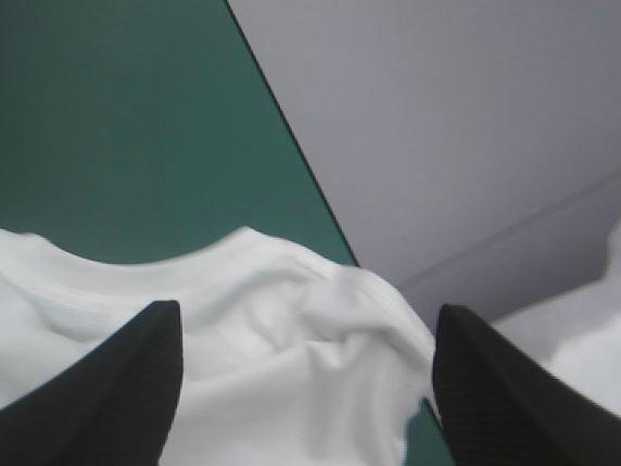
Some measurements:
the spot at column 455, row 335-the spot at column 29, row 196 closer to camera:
The spot at column 455, row 335.
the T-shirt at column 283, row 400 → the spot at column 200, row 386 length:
47 millimeters.
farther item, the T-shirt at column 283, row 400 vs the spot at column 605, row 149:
The spot at column 605, row 149.
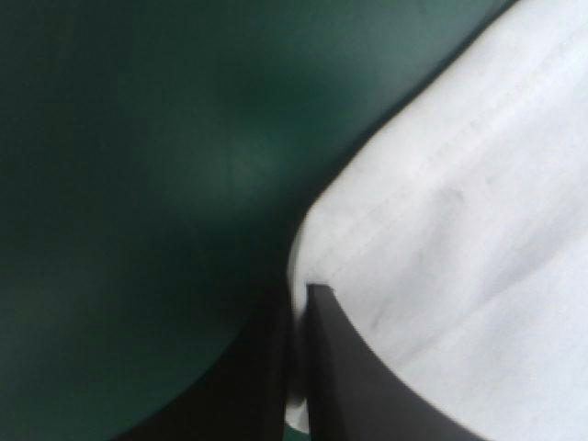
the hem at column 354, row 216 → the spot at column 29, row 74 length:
76 millimeters.
